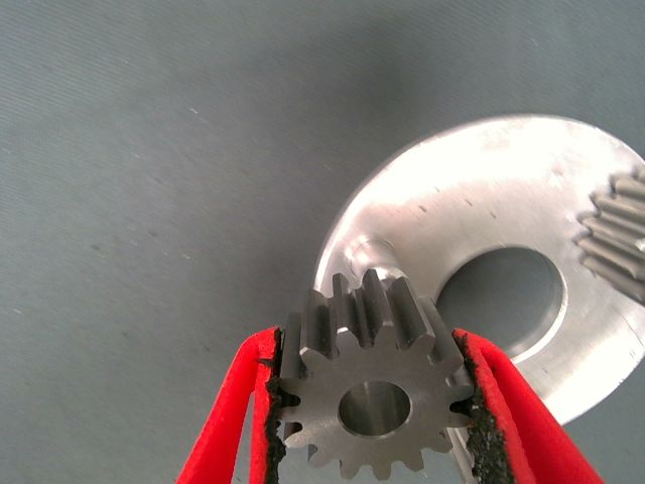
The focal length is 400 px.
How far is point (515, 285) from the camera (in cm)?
15.4
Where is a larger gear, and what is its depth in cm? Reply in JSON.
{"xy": [373, 370], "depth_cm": 7.7}
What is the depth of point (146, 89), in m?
0.12
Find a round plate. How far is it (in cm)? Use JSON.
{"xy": [487, 186], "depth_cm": 13.2}
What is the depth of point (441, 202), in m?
0.13
